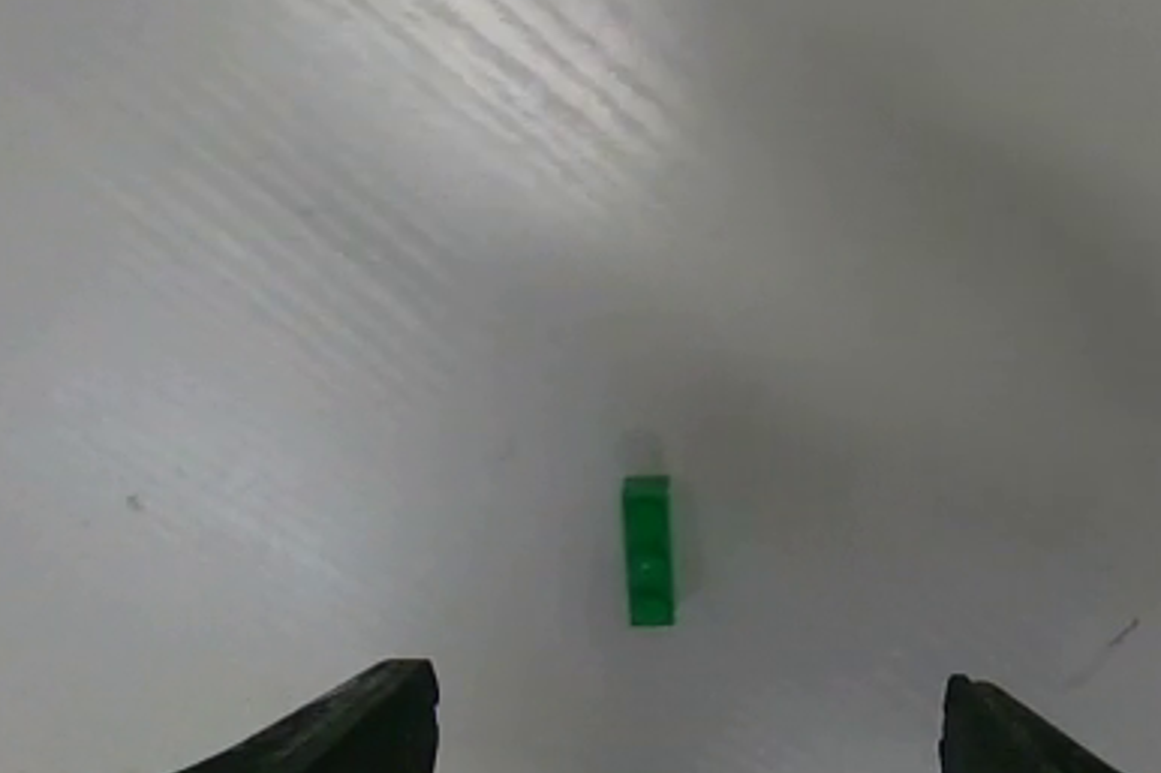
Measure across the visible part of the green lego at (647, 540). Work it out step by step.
True span ≈ 2.6 cm
Opposite edges: (644, 475), (653, 626)
Span in pixels = √((653 - 644)² + (626 - 475)²) = 151 px
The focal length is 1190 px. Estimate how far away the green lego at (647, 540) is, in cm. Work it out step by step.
Depth = focal length · true span / span in pixels = 1190 · 2.6 / 151 = 20.5 cm
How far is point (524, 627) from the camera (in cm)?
20.9
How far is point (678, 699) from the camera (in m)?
0.214
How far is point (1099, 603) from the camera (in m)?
0.207
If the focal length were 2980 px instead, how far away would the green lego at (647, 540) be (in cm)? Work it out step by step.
Depth = focal length · true span / span in pixels = 2980 · 2.6 / 151 = 51.3 cm
